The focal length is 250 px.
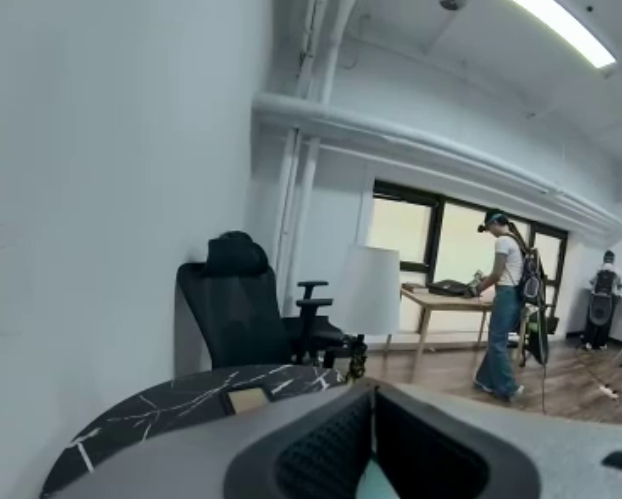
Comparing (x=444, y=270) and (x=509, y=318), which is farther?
(x=444, y=270)

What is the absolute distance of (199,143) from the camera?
1124mm

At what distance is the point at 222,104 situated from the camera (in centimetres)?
128.6

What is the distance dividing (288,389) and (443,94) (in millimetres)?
3061

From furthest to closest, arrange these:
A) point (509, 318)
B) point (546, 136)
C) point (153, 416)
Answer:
1. point (546, 136)
2. point (509, 318)
3. point (153, 416)

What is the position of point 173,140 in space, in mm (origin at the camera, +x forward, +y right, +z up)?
(887, -511, 393)

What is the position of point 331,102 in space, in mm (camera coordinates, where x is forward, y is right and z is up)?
(2222, 142, 1366)

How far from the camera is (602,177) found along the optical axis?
257.4 centimetres

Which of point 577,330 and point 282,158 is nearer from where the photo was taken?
point 282,158

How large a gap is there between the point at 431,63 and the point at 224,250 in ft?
9.449

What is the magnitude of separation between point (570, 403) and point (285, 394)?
104.94 inches

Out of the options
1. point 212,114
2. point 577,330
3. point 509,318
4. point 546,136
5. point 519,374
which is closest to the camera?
point 212,114

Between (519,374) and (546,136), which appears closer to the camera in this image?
(519,374)

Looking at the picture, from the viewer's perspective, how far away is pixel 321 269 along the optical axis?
8.252 feet

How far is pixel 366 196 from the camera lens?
8.400 feet

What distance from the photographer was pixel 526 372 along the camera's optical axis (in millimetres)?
1959

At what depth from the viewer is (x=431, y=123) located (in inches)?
91.02

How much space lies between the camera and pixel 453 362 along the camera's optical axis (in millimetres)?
2387

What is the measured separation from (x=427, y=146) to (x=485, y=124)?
1144 mm

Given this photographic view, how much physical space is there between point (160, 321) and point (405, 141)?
214.3 centimetres

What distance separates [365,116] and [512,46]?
192.4 centimetres

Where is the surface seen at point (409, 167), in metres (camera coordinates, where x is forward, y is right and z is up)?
(2.474, 0.997, 0.880)

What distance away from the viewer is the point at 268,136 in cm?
234.8
